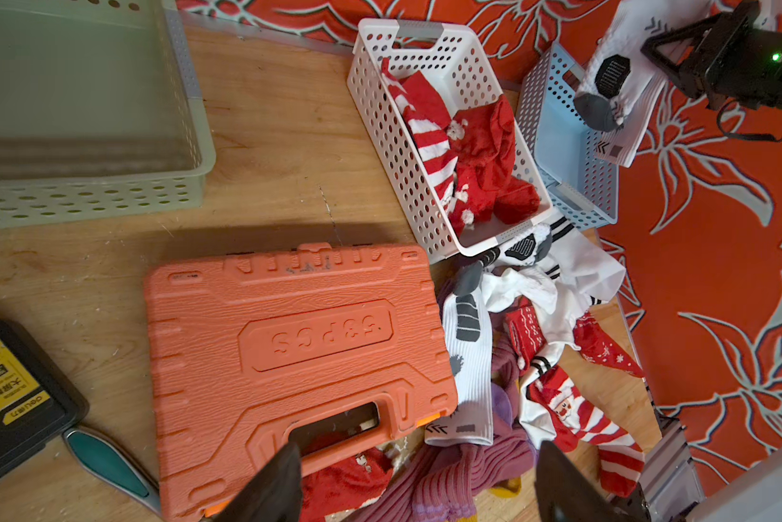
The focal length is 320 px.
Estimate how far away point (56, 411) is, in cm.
22.8
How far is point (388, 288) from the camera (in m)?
0.347
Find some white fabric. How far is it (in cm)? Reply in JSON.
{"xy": [466, 424], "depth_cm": 37.3}
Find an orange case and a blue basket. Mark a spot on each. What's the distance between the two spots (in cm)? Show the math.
Orange case: pixel (289, 337), depth ~ 28.6 cm
Blue basket: pixel (559, 143), depth ~ 67.9 cm
Gap across the image ~ 52.0 cm
Depth gap = 67.9 - 28.6 = 39.3 cm
Total distance = sqrt(gap across the image**2 + depth gap**2) = sqrt(52.0**2 + 39.3**2) = 65.2 cm
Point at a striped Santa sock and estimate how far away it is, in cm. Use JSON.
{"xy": [578, 417], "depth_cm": 47.5}
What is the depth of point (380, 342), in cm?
32.8
